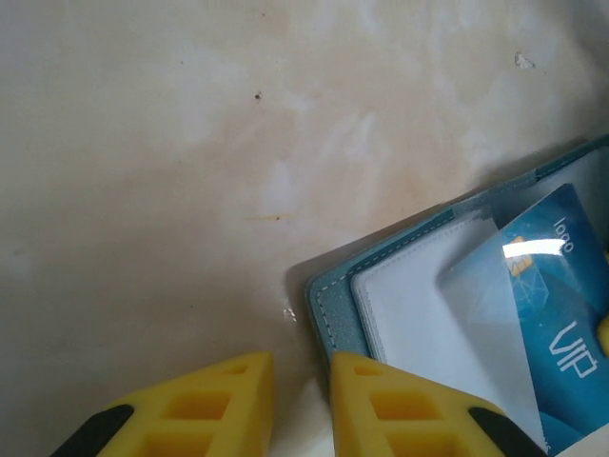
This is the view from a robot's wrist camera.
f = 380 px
Query: Guess how far point (208, 368) is from the lens.
Result: That's 7.9 centimeters.
Query: How much distance separates the camera from point (219, 302)?
Result: The depth is 8.7 centimeters.
Query: I'd like the distance from the camera to point (63, 363).
Result: 7.3 centimeters from the camera.
Query: Roughly how far is point (527, 196) from point (219, 302) in the actual scene?
Result: It comes to 10.9 centimeters.
